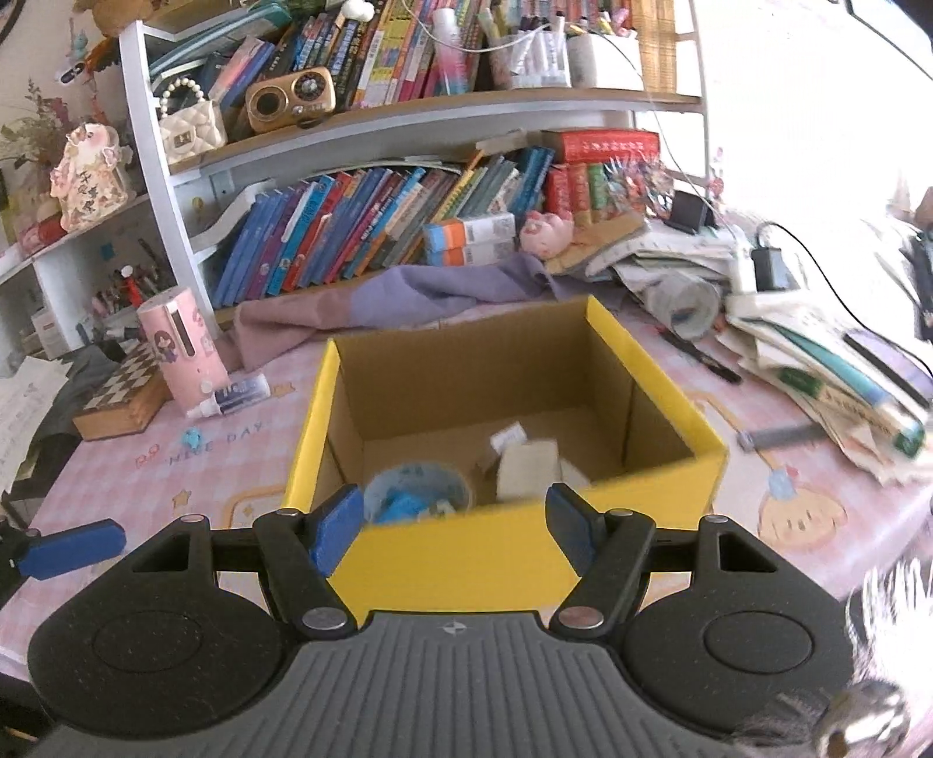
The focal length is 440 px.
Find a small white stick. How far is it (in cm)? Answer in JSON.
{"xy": [508, 434], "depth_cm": 33.3}
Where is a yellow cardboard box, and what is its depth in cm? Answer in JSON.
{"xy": [466, 558], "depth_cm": 20.9}
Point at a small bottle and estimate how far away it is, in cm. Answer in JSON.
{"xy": [233, 397], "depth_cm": 49.7}
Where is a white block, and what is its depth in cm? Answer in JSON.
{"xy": [523, 471], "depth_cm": 29.4}
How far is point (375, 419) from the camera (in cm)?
41.5
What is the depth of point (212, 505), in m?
0.38
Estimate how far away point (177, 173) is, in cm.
53.9
